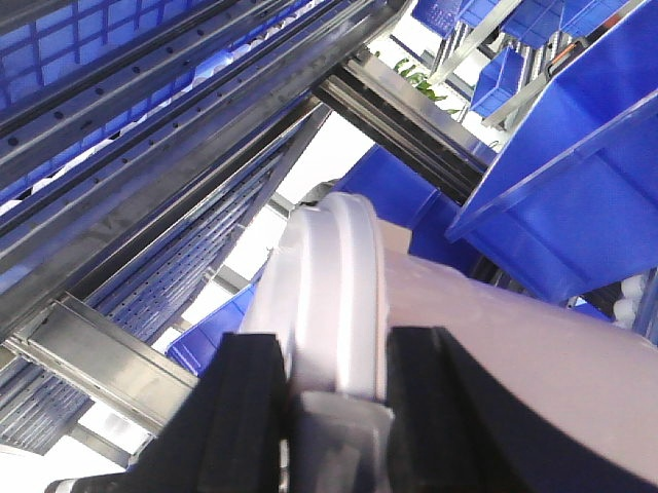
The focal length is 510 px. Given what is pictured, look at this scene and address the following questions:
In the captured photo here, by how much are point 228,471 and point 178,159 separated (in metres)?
0.523

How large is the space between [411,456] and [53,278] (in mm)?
455

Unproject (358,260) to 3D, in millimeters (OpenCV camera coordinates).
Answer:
(7, 7, 118)

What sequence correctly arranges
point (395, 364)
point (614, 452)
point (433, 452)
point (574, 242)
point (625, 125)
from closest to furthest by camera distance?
point (433, 452), point (395, 364), point (614, 452), point (625, 125), point (574, 242)

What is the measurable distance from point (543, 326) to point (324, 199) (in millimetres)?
81

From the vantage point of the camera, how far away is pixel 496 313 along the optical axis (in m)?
0.159

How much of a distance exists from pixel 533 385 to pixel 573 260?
0.476 metres

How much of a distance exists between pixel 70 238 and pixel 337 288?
1.348ft

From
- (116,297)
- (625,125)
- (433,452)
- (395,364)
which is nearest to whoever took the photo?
(433,452)

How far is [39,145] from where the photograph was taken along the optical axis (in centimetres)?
44.0

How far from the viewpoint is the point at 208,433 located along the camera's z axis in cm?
8.0

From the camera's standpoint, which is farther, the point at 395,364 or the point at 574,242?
the point at 574,242

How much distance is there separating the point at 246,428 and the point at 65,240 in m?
0.429

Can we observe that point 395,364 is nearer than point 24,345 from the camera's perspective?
Yes

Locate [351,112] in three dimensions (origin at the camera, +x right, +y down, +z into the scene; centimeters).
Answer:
(3.9, -20.5, 89.0)

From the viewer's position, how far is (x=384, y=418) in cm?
9.4

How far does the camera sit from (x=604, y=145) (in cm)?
46.4

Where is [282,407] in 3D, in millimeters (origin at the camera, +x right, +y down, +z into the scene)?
(-9, 34, 98)

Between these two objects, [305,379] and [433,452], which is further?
[305,379]

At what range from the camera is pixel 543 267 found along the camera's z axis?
606mm

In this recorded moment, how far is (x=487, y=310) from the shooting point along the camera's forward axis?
0.159 meters

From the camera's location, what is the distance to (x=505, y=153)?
0.822 meters

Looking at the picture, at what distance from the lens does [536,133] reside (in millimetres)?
848
